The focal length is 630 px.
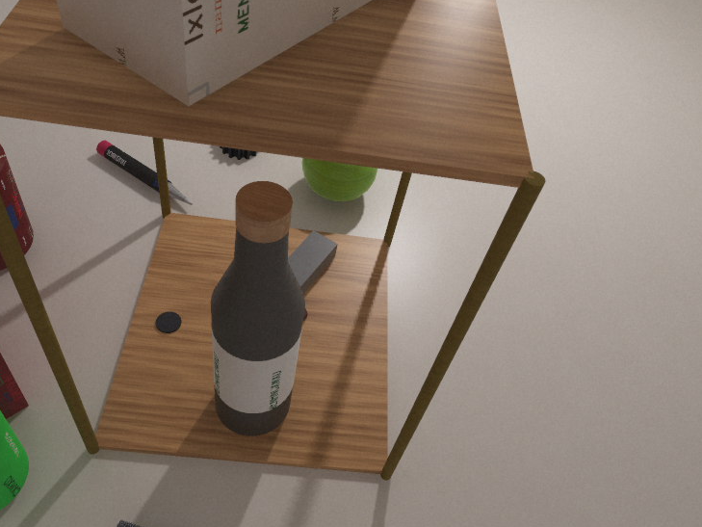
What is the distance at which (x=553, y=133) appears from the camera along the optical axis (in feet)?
2.66

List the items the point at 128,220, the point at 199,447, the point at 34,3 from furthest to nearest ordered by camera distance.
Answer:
the point at 128,220 > the point at 199,447 > the point at 34,3

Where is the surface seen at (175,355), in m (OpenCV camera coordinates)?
(-0.146, 0.076, 0.526)

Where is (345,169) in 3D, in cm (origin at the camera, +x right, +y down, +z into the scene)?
(-0.6, -9.3, 62.0)

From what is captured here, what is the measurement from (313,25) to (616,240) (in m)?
0.53

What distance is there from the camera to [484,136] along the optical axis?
26.1cm

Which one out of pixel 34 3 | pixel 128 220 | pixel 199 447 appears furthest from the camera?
pixel 128 220

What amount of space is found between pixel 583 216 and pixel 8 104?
0.62 metres

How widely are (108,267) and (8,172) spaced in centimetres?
11.6

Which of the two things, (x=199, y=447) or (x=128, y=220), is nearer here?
(x=199, y=447)

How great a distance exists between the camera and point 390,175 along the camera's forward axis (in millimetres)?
713

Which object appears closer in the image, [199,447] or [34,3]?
[34,3]

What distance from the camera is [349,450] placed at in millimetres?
496

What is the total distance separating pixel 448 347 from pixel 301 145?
0.15 m

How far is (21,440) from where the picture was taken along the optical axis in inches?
18.53

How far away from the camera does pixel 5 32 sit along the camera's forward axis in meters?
0.26

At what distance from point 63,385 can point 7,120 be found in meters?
0.42

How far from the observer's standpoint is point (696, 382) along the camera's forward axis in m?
0.59

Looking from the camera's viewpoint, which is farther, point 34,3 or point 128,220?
point 128,220

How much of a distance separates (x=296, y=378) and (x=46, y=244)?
0.27m

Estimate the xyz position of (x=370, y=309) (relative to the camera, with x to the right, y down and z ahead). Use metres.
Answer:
(0.018, 0.043, 0.584)

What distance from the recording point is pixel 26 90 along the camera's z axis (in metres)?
0.24

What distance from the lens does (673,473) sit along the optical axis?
1.738ft
